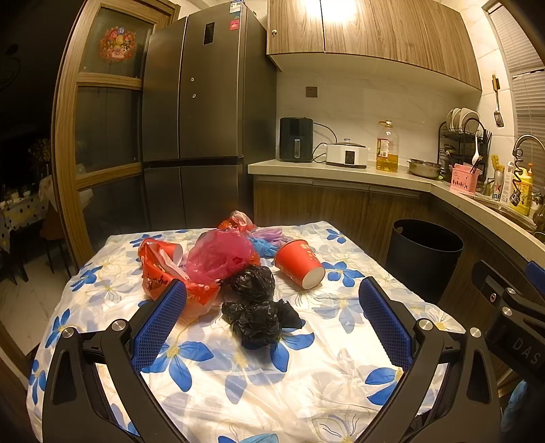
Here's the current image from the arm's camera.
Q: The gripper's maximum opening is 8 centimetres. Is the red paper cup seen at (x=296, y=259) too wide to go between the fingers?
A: no
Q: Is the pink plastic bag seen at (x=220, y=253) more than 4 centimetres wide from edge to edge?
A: yes
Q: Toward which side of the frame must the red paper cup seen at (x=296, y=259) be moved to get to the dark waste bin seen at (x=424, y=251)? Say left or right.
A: right
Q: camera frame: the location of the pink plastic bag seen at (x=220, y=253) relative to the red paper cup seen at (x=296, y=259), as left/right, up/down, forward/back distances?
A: left: 12.5 centimetres, up: 1.8 centimetres, back: 5.5 centimetres
